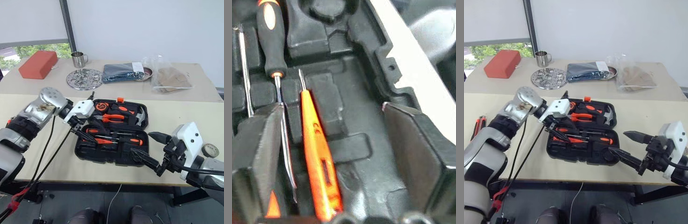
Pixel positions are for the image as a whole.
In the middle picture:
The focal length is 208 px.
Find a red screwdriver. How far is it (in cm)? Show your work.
Position in the image: (317, 161)
Endpoints: (304, 147), (327, 142)
Span in pixels = √((327 - 304)² + (147 - 142)²) = 24 px
Actual span ≈ 1.6 cm
Distance = focal length × actual span / span in pixels = 208 × 1.6 / 24 = 13.9 cm
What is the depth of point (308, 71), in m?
0.180
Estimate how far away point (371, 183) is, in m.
0.145
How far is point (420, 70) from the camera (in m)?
0.189
